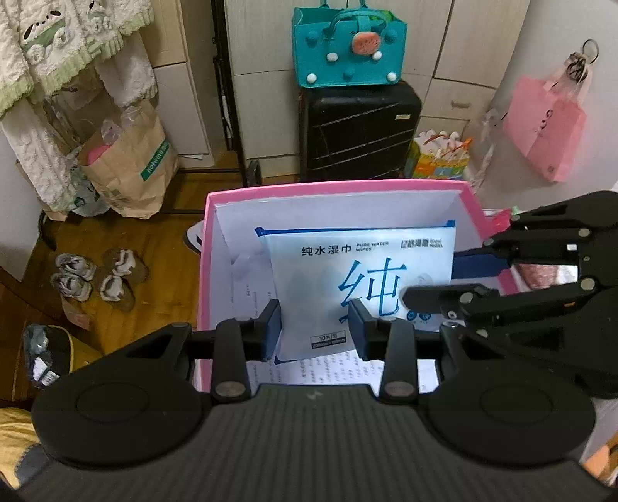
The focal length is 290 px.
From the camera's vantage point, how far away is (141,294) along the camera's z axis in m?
0.925

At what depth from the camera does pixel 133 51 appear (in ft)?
2.140

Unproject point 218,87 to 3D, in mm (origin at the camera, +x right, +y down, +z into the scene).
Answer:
(-397, -637, 1057)

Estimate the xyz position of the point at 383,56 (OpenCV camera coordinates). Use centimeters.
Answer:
(18.8, -48.5, 64.4)

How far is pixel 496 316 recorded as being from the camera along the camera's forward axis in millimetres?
107

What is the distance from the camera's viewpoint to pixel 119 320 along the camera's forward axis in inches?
33.90

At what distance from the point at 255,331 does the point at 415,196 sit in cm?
17.1

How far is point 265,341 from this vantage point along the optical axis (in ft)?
0.356

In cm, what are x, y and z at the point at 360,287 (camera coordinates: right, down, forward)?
(2.8, 2.9, 16.8)

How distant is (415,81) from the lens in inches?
35.27

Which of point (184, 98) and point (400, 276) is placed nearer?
point (400, 276)

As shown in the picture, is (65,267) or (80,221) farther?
(80,221)

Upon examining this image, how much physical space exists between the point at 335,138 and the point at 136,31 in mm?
692

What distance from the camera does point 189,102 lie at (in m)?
0.944

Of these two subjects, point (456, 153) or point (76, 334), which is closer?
point (76, 334)

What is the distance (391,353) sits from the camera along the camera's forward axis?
3.16 inches

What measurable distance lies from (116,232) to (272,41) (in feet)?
3.230

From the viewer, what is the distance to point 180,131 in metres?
1.049

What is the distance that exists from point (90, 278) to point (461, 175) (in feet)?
5.421

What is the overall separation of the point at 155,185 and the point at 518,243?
1.003 metres

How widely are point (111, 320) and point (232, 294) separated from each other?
3.102 feet

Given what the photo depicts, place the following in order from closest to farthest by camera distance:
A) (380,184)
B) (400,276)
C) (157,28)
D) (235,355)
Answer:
(235,355) < (400,276) < (380,184) < (157,28)

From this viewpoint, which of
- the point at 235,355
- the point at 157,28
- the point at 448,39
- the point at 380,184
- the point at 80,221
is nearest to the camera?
the point at 235,355
